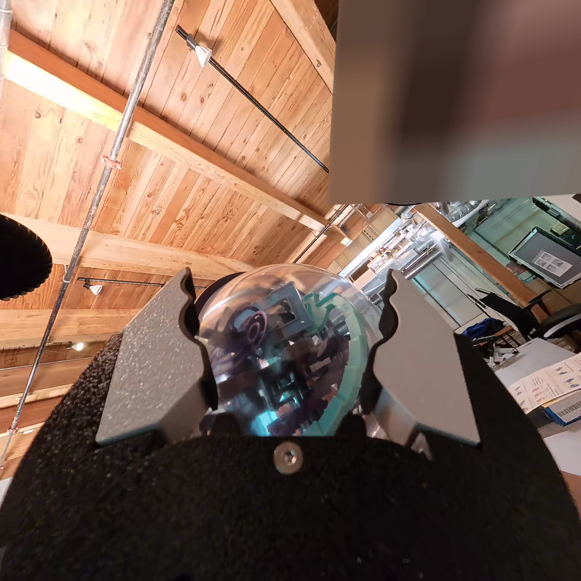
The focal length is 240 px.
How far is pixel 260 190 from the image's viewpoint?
2552 mm

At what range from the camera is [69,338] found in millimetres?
2803

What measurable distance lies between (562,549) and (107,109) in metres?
2.194

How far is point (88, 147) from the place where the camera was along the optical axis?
1.891 meters

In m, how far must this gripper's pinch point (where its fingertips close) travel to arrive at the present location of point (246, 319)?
0.042

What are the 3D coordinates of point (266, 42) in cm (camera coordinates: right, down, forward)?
(-19.1, -197.3, 193.7)

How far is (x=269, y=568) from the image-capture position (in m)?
0.037

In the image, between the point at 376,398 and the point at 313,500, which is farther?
the point at 376,398

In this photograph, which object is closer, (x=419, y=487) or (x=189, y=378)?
(x=419, y=487)

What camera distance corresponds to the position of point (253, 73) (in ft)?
6.759

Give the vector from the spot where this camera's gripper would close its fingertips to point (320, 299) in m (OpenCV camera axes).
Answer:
(0.019, 0.020, 0.003)

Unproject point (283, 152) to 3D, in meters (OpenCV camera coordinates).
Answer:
(-0.085, -1.571, 2.784)

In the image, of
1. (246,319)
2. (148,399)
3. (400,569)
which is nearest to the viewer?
(400,569)

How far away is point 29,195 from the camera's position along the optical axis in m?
1.934

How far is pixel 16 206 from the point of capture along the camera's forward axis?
76.82 inches

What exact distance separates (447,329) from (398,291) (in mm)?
26

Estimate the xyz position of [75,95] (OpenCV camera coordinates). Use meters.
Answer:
(-1.216, -1.106, 1.381)

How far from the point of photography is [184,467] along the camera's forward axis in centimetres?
4.8

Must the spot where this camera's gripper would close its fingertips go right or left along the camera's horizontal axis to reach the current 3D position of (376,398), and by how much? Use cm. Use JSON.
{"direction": "right", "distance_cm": 2.5}

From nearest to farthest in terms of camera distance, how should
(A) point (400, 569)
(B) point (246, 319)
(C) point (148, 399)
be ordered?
(A) point (400, 569) → (C) point (148, 399) → (B) point (246, 319)

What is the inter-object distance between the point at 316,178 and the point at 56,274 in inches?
126.17

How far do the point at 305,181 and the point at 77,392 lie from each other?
140.45 inches

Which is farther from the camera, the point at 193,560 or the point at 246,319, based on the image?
the point at 246,319

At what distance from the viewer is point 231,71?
196.6 cm

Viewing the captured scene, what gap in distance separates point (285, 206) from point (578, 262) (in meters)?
2.433

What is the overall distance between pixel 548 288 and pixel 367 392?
4418 millimetres
